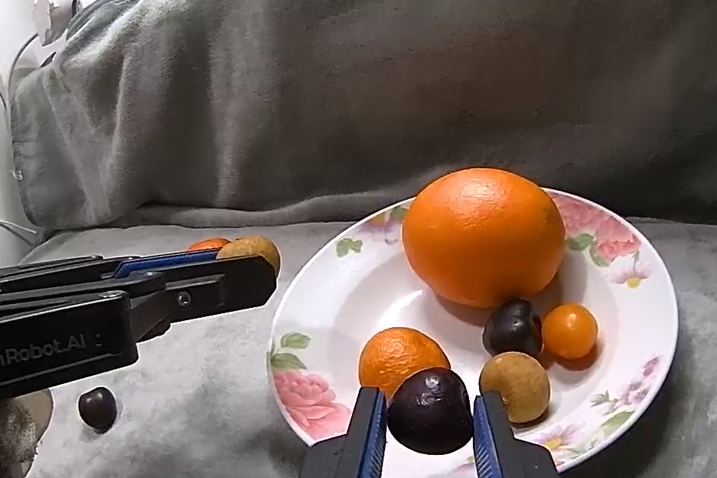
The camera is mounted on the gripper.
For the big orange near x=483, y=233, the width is 0.073 metres.
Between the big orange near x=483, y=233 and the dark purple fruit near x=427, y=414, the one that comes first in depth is the dark purple fruit.
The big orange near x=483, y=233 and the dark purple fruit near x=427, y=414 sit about 0.098 metres from each other.
